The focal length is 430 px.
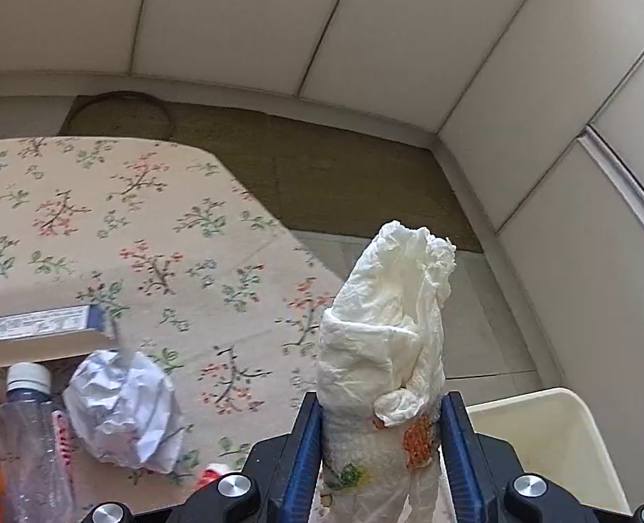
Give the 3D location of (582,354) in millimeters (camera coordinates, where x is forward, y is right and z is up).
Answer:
(629, 448, -155)

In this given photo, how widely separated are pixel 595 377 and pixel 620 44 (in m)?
0.616

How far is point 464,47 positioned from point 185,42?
643 mm

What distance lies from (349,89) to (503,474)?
1.016 metres

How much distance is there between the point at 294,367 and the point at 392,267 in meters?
0.235

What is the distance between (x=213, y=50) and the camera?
84.0 cm

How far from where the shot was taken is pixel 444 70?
0.957m

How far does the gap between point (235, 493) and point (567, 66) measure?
0.911 meters

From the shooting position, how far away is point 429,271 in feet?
0.355

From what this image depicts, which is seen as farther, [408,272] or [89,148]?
[89,148]

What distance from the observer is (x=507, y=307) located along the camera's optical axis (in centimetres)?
87.3

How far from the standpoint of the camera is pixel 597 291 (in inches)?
24.18

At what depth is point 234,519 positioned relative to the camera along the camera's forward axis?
0.217ft

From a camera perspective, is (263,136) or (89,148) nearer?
(89,148)

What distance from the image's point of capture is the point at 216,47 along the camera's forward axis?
2.733 feet

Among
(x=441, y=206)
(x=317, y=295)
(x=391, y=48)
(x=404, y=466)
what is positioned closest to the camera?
(x=404, y=466)

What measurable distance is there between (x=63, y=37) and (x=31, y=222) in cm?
68.1

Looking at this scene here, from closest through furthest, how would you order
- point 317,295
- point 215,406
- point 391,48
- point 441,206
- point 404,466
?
1. point 404,466
2. point 215,406
3. point 317,295
4. point 391,48
5. point 441,206

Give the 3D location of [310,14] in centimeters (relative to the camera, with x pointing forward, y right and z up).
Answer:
(80.7, -4.1, 52.8)

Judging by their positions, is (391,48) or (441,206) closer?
(391,48)

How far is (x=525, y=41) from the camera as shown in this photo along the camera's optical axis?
80.4 cm

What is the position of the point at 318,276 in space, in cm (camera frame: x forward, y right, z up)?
(39.0, -0.3, -1.3)

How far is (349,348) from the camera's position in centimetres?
10.0
